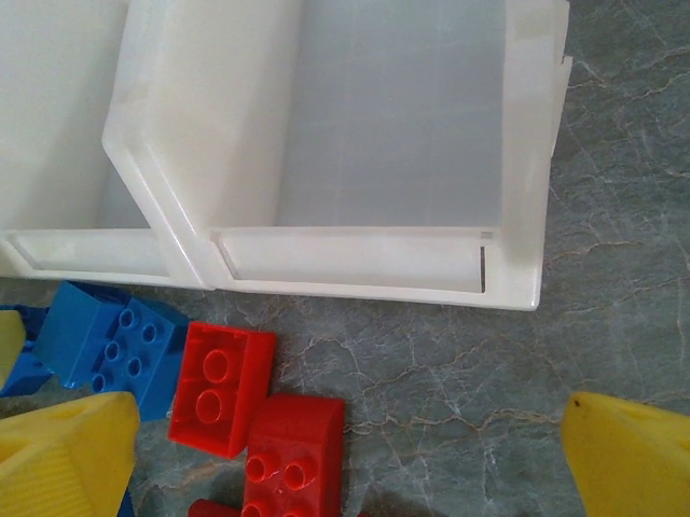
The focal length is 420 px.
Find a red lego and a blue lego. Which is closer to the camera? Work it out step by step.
Red lego: pixel (226, 361), depth ~ 16.8 cm
Blue lego: pixel (80, 323), depth ~ 19.3 cm
Comparison: 16.8 < 19.3
Closer to the camera: red lego
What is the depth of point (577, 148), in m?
0.15
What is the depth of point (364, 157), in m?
0.18
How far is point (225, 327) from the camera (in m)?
0.17
